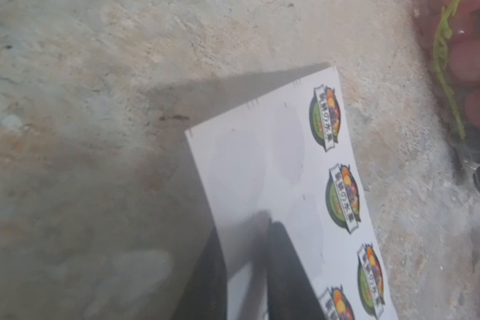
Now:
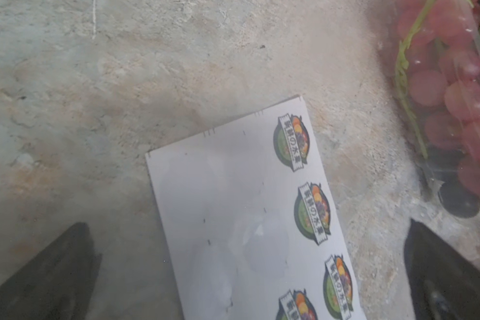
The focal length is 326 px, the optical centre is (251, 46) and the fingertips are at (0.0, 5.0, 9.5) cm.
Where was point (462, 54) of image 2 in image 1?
out of view
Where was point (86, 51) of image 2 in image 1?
out of view
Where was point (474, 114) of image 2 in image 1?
out of view
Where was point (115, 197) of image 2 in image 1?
[120, 170]
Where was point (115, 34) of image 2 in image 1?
out of view
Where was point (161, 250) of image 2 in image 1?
[176, 232]
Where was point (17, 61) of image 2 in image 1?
[1, 1]
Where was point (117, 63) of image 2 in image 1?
[124, 12]
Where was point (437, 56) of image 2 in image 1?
out of view
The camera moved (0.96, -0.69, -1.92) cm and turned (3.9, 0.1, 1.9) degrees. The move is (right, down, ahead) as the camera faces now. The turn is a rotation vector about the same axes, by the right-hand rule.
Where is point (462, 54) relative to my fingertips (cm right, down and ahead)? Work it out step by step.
Match in image 1: out of view, so can't triangulate
Depth ~ 15.6 cm
Right of the camera = (x - centre x) * depth / focal length = (462 - 251) * 15.6 / 326 = 10.1 cm
Down from the camera = (y - centre y) * depth / focal length = (54 - 46) * 15.6 / 326 = 0.4 cm
From the fingertips = (right, down, depth) - fingertips = (10.1, 0.4, 15.6) - (0.0, 5.0, 9.5) = (10.1, -4.6, 6.1) cm
Would the fingertips close on that exact spot? no
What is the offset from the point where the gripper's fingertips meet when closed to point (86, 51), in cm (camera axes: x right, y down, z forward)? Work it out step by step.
Match in image 1: out of view, so can't triangulate
Depth ~ 11.0 cm
Right of the camera = (x - centre x) * depth / focal length = (86 - 251) * 11.0 / 326 = -5.6 cm
Down from the camera = (y - centre y) * depth / focal length = (51 - 46) * 11.0 / 326 = 0.2 cm
From the fingertips = (right, down, depth) - fingertips = (-5.6, 0.2, 11.0) - (0.0, 5.0, 9.5) = (-5.6, -4.8, 1.5) cm
Would the fingertips close on that exact spot? no
